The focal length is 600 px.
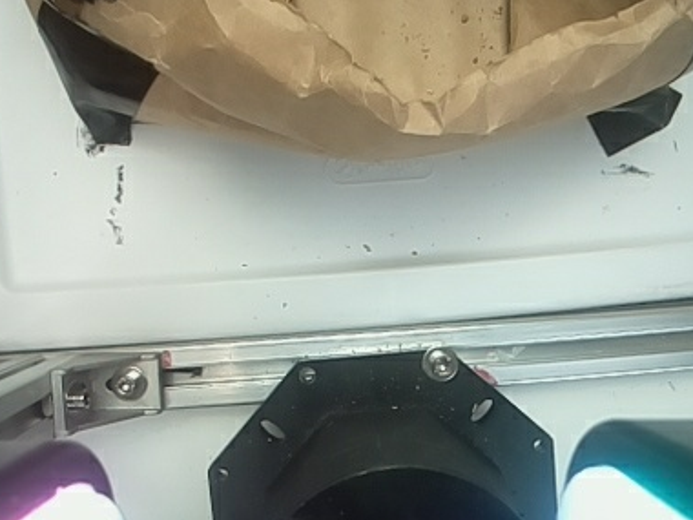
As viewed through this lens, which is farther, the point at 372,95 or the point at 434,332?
the point at 434,332

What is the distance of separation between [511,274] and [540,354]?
0.136ft

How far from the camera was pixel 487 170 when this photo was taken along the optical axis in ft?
0.955

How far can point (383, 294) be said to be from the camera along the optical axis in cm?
29.0

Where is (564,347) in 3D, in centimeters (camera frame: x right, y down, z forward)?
(10.5, 4.2, 29.2)

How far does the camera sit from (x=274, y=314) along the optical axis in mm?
289

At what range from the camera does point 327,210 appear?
0.951 ft

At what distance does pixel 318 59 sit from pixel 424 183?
0.420ft

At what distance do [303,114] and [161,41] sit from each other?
5.0 centimetres

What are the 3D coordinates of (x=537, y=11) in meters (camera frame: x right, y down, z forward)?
(0.086, -0.112, 0.272)

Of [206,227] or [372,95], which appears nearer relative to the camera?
[372,95]

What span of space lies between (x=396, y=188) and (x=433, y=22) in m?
0.077

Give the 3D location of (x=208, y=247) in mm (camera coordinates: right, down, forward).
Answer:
(-66, -6, 288)

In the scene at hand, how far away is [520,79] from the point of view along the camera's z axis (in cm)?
17.2

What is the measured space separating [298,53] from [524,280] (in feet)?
0.553

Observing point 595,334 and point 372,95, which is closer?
point 372,95

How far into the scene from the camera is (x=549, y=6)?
0.893ft

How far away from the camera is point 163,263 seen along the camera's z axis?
288mm

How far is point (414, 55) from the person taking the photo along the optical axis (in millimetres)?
276

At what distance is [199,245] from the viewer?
0.946ft

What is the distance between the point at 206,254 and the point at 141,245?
0.032m
